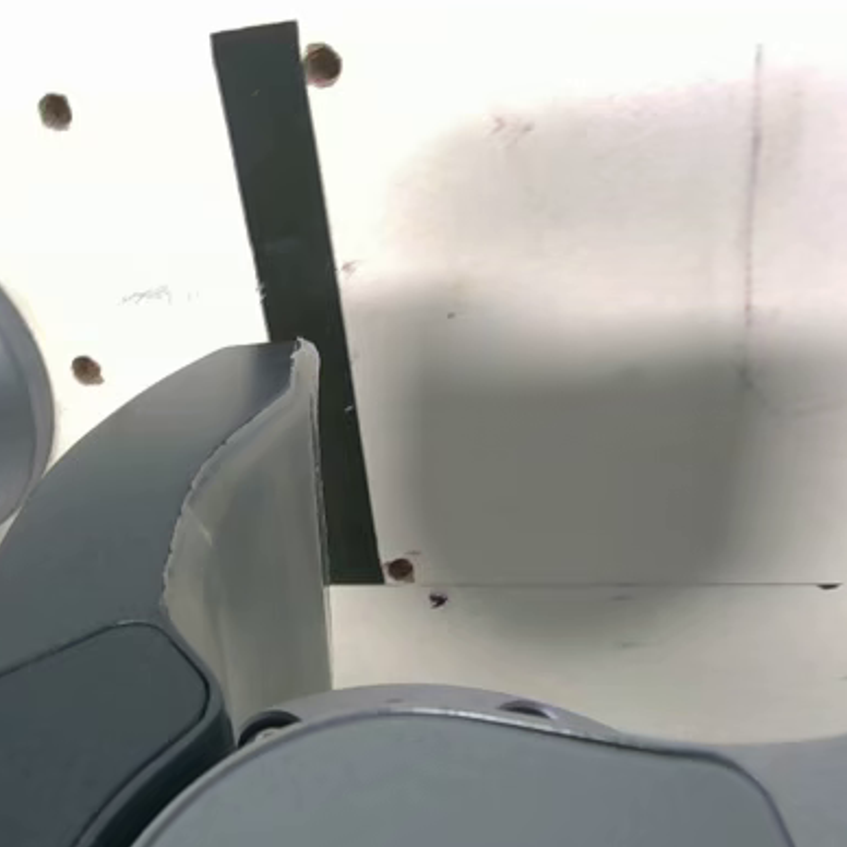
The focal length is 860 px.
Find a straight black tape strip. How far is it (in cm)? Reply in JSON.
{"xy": [291, 276], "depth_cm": 20.8}
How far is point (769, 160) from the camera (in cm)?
17.6
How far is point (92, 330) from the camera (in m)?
0.226
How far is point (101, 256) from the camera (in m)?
0.215
